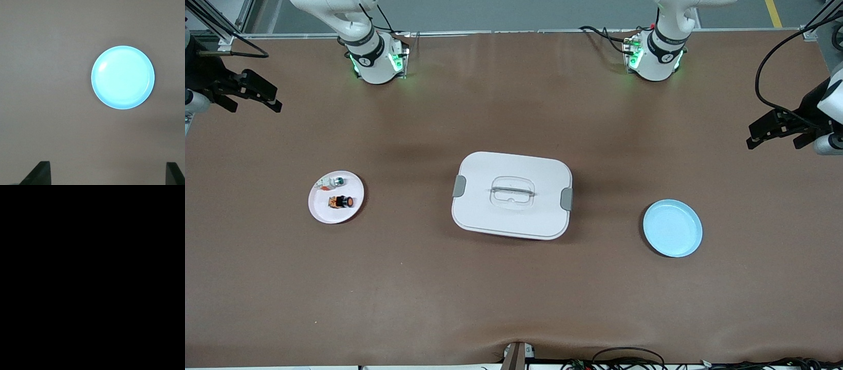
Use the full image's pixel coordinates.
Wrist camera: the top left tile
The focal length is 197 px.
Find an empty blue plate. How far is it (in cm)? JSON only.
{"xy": [123, 77], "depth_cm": 58.8}
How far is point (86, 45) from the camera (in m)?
0.580
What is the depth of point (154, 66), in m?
0.589
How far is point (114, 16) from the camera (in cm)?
57.0
